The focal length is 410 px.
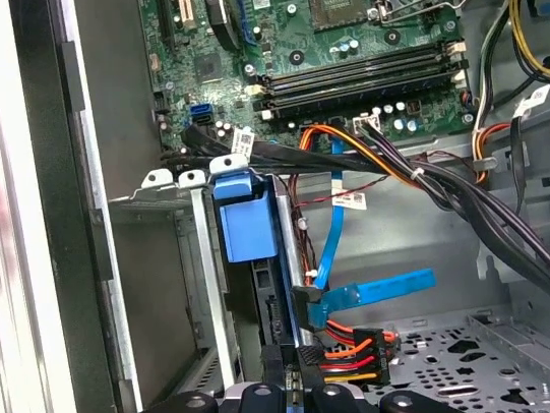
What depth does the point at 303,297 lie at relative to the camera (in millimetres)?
175

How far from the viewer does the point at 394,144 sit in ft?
1.025

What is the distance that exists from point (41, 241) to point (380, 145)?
302 mm

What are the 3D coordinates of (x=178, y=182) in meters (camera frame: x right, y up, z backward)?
(-0.044, 0.011, -0.185)

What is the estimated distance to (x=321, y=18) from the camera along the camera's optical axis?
0.318 metres

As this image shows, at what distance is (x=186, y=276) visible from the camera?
336 millimetres

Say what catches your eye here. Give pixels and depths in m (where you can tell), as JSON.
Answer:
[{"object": "disk", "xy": [268, 307], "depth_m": 0.185}, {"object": "blue flat wire", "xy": [372, 291]}]

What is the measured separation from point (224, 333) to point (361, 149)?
147 millimetres

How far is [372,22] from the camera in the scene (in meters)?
0.315

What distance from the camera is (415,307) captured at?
1.078 feet

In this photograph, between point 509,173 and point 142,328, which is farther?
point 509,173

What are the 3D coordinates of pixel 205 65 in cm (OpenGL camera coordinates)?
(-5.6, 11.4, -32.5)

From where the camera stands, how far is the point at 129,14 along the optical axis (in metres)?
0.301

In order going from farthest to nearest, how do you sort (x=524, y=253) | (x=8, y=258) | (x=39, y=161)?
(x=8, y=258)
(x=524, y=253)
(x=39, y=161)

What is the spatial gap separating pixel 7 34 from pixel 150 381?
1.121ft

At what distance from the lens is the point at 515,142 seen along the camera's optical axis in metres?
0.241

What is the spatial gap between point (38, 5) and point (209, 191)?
11.0 centimetres

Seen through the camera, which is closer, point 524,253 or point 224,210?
point 224,210
